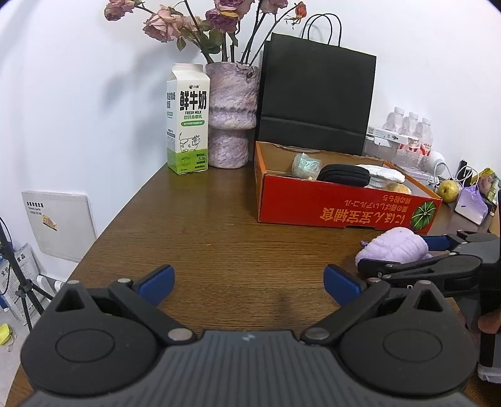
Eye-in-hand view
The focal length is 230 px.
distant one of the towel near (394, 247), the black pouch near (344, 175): black pouch
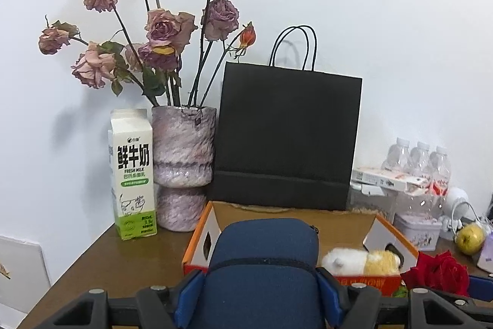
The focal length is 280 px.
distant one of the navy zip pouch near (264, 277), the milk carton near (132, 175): milk carton
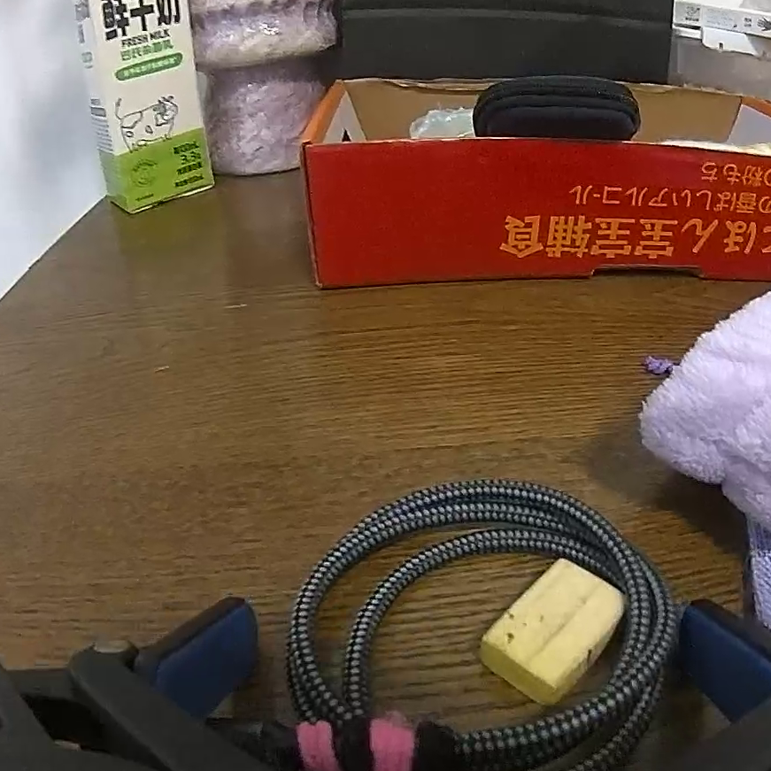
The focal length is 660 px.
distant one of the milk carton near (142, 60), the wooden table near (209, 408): milk carton
